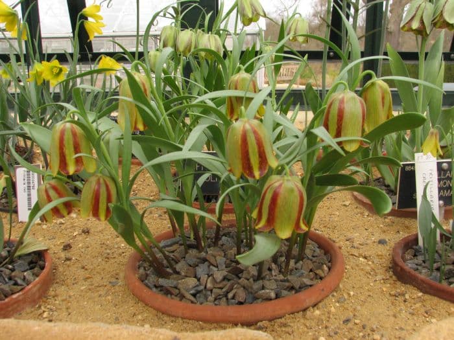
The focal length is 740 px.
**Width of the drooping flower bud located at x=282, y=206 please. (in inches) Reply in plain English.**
Maybe 1.9 inches.

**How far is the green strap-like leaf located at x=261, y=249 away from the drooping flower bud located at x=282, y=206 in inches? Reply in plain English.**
1.6 inches or so.

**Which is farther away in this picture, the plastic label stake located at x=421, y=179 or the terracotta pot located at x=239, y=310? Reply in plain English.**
It's the plastic label stake.

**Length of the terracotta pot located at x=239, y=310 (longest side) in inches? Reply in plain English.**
Looks like 7.0 inches.

